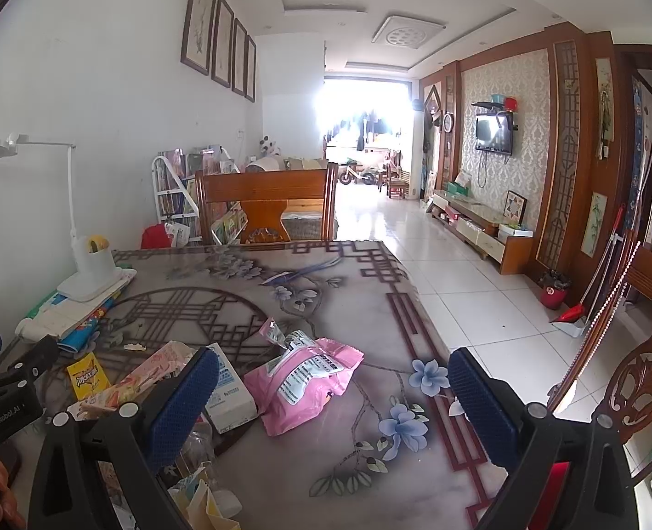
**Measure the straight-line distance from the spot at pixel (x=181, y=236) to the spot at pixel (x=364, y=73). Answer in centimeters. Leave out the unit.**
487.0

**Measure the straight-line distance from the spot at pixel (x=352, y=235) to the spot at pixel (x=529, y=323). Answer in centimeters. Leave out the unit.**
198.1

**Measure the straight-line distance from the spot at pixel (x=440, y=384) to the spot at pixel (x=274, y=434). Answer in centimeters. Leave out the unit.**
20.8

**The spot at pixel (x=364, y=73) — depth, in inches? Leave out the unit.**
169.8

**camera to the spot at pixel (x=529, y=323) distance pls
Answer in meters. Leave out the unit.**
1.524

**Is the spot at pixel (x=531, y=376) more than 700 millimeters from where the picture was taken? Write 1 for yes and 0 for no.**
1

